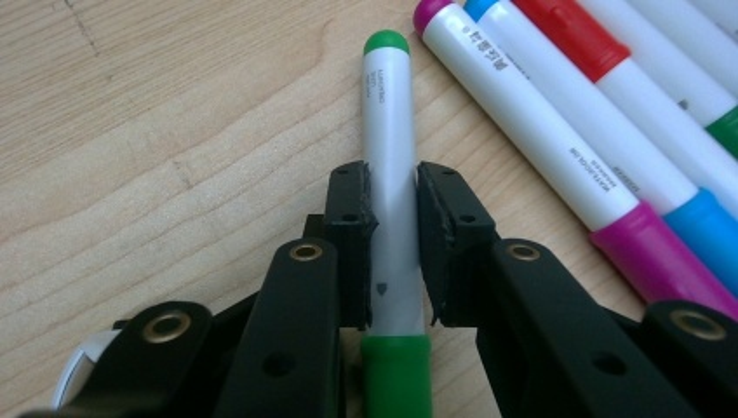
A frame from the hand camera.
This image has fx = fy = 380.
Compute the depth of the magenta-capped marker at (530, 114) in camera coordinates. -> 111 mm
Tell me how far into the scene the green-capped marker at (389, 166) sits, measured from the camera. -> 99 mm
closest to cam between the spot at pixel (686, 204) and the spot at pixel (582, 302)? -> The spot at pixel (582, 302)
